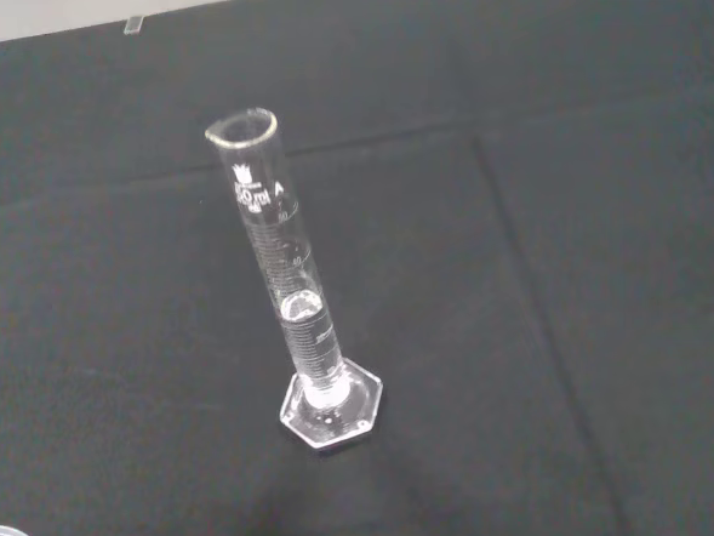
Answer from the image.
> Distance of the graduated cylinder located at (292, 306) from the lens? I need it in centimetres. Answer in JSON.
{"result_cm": 36.7}
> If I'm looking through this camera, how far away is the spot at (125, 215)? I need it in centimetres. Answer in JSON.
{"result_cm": 60.9}
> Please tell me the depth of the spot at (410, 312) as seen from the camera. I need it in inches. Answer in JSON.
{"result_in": 19.0}
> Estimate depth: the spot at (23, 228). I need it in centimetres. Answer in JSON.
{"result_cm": 61.9}
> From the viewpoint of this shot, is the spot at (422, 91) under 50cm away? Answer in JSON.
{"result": false}
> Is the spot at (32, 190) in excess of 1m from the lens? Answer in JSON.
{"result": false}
